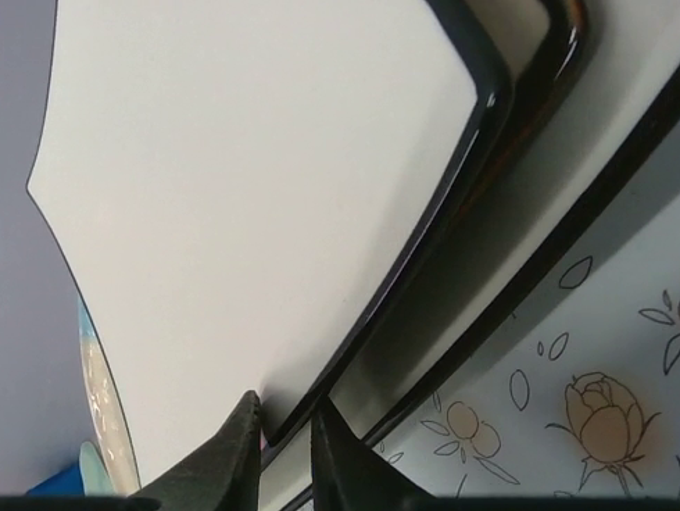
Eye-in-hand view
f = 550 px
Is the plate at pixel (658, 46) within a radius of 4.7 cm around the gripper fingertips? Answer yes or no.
No.
